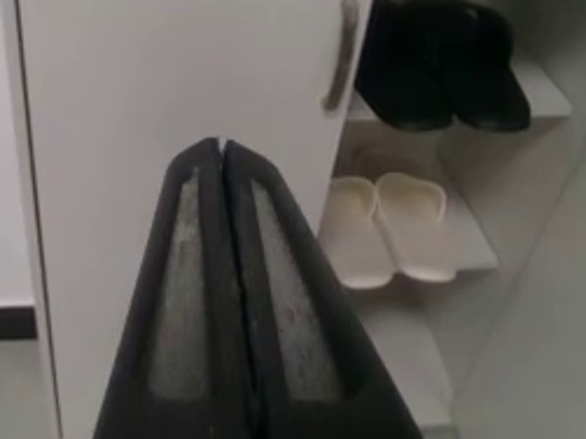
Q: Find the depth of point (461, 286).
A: Roughly 902 millimeters.
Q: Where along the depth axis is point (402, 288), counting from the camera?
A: Roughly 1029 millimeters from the viewpoint.
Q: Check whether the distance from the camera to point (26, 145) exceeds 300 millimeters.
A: yes
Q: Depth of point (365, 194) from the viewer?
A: It's about 824 millimeters away.
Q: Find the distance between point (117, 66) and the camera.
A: Looks like 479 millimeters.
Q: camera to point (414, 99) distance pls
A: I'd estimate 650 millimeters.
